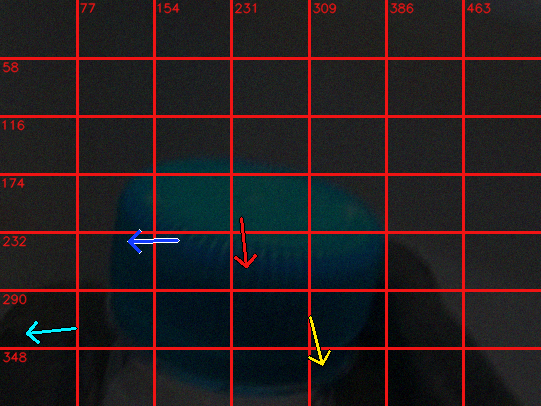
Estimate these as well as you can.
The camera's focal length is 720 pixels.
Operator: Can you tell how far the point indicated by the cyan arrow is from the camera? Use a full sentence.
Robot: The point indicated by the cyan arrow appears at a camera distance of 7.1 centimeters.
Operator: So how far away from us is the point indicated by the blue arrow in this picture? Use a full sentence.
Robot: The camera is separated from the point indicated by the blue arrow by 7.3 centimeters.
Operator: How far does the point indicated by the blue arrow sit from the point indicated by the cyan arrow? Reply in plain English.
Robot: Straight-line distance, the point indicated by the cyan arrow to the point indicated by the blue arrow: 1.4 centimeters.
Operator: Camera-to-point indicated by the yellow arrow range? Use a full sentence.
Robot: From where the picture was taken, the point indicated by the yellow arrow is about 7.3 centimeters away.
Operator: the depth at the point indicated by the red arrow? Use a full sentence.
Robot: The distance from the camera to the point indicated by the red arrow is 6.7 centimeters.
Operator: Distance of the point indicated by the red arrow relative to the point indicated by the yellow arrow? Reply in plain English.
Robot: Straight-line distance, the point indicated by the yellow arrow to the point indicated by the red arrow: 1.4 centimeters.
